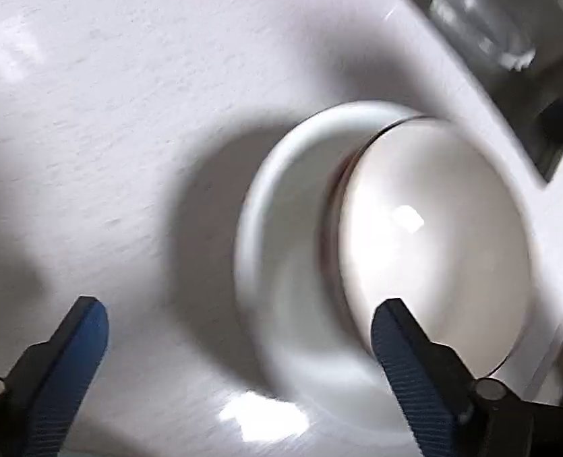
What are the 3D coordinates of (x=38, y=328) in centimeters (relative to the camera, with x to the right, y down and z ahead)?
(-11.8, 5.2, 17.7)

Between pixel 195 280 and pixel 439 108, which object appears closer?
pixel 195 280

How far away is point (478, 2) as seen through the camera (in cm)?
71.3

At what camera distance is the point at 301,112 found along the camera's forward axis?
0.869 feet

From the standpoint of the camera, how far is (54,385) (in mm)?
75

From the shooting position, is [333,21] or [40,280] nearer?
[40,280]

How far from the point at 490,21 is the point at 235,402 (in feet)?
2.824

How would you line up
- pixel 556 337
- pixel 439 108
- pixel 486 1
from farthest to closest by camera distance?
pixel 486 1 > pixel 439 108 > pixel 556 337

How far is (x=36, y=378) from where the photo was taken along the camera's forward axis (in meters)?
0.071

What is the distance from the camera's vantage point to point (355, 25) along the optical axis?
0.311 meters

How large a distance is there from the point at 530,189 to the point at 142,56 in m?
0.330

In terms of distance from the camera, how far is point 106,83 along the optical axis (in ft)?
0.725

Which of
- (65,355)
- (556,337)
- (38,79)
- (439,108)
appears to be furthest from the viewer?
(439,108)

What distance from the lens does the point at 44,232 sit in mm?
189

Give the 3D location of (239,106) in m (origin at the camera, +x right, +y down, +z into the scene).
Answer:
(-0.026, -0.076, 0.250)

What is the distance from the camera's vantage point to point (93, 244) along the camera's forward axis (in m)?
0.198

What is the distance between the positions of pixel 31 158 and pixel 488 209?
0.813 feet

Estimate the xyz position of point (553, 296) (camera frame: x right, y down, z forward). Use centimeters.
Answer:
(22.3, 5.8, 28.5)

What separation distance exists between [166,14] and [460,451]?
28.4cm

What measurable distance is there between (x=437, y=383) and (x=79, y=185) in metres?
0.194

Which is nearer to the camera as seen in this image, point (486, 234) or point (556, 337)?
point (486, 234)

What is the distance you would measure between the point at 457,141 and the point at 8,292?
0.239 m

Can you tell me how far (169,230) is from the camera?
21.5 cm
